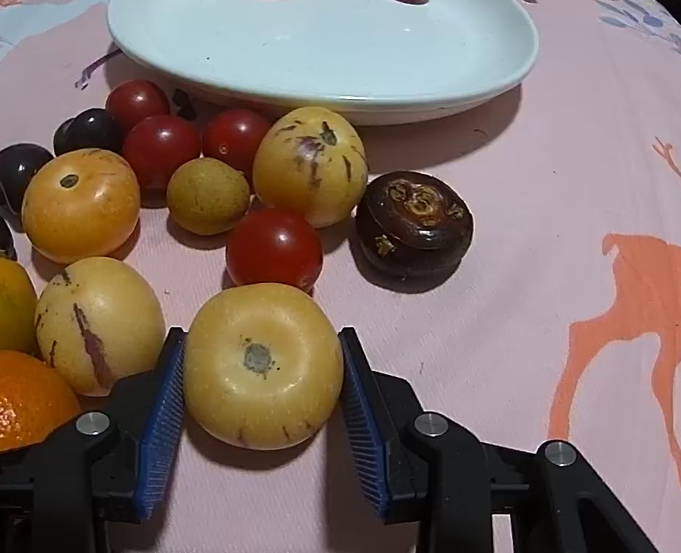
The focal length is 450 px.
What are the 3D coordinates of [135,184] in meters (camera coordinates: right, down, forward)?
(-0.069, -0.031, 0.138)

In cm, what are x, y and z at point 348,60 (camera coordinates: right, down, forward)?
(0.7, -11.5, 22.0)

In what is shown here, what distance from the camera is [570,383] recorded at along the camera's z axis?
137 millimetres

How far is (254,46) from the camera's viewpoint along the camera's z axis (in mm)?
220

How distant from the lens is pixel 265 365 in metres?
0.10

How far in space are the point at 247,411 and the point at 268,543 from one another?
1.62 inches

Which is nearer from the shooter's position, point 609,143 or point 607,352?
point 607,352

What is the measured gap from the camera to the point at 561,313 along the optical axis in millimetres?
153

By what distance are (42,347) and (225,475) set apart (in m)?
0.06

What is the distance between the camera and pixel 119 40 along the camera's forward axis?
0.17 m

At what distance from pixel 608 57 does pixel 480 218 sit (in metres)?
0.26

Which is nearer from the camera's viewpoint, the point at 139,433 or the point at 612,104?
the point at 139,433

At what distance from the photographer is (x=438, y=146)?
196 millimetres

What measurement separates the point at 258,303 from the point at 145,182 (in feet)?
0.26

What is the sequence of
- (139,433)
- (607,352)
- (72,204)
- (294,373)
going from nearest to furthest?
1. (139,433)
2. (294,373)
3. (72,204)
4. (607,352)

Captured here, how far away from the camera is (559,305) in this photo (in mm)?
155

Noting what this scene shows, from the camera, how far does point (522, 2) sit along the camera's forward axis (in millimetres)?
337

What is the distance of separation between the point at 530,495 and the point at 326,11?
28.1 centimetres

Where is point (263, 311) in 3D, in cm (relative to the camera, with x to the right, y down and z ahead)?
(-1.8, 0.9, 10.6)

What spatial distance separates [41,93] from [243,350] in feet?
0.68

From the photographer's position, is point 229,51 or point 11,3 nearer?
point 229,51

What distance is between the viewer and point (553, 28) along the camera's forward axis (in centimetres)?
31.0

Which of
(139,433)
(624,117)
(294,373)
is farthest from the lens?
(624,117)
